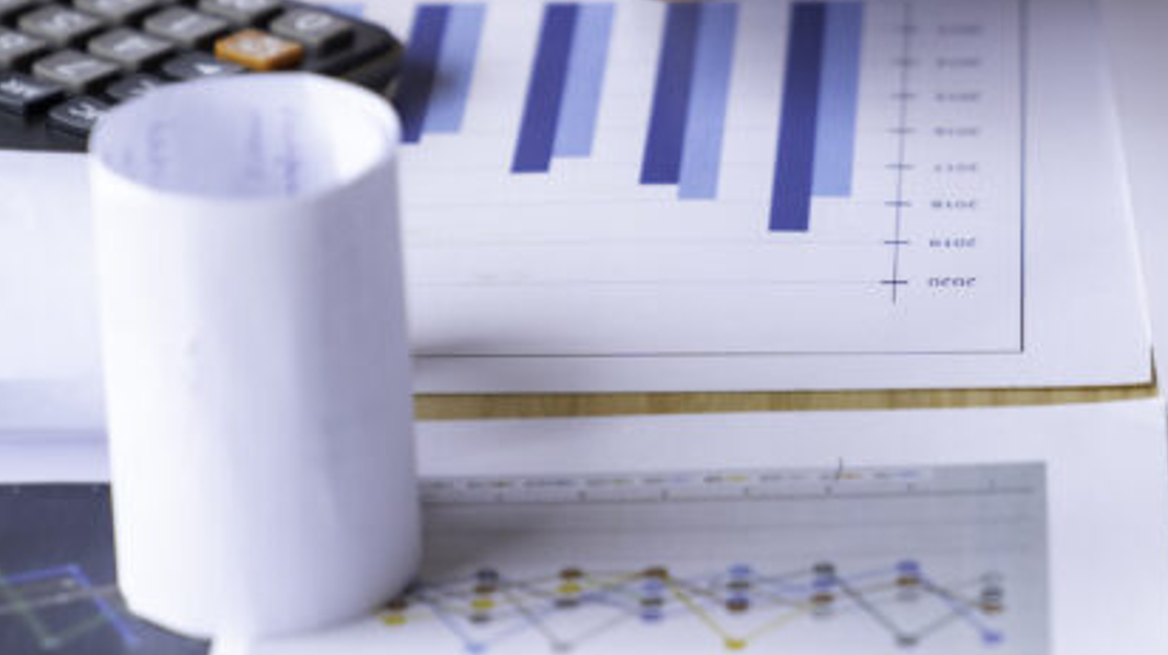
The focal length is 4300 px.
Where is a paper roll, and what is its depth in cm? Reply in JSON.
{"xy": [253, 353], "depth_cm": 63.9}
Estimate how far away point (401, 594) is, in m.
0.67
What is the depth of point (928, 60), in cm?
83.4
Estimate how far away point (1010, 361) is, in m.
0.73
